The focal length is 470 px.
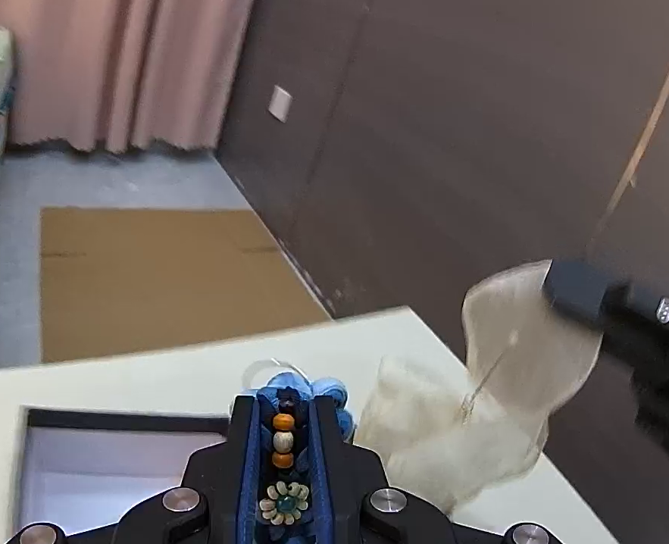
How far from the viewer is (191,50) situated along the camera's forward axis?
4.591 feet

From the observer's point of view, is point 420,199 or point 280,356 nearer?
point 280,356

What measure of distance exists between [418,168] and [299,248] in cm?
47.5

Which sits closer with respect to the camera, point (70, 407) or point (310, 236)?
point (70, 407)

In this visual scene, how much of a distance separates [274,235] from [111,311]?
600mm

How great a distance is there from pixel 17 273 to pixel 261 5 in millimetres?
1187

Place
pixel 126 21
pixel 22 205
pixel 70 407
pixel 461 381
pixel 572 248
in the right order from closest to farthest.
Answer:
pixel 70 407 → pixel 461 381 → pixel 572 248 → pixel 22 205 → pixel 126 21

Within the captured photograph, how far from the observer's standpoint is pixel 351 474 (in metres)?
0.094

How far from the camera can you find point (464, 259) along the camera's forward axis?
0.833 m

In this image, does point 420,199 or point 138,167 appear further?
point 138,167

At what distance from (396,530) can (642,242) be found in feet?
2.136

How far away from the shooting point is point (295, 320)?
1.108 m

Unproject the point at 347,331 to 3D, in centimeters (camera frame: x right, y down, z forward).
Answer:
(1.1, 5.1, 40.2)

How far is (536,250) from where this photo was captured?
711mm

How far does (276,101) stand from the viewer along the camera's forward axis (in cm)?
136.7

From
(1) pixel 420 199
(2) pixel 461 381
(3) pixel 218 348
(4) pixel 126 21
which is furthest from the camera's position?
(4) pixel 126 21

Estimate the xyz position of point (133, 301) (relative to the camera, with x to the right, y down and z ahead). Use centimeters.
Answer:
(-44.3, 6.5, 96.6)

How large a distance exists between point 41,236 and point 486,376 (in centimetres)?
119.5

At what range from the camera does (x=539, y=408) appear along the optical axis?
131mm

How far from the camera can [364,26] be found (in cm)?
101.8

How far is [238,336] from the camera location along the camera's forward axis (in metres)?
0.995

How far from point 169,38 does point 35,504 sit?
1519 mm

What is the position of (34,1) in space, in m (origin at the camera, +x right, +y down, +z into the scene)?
(-0.886, -0.854, 1.034)
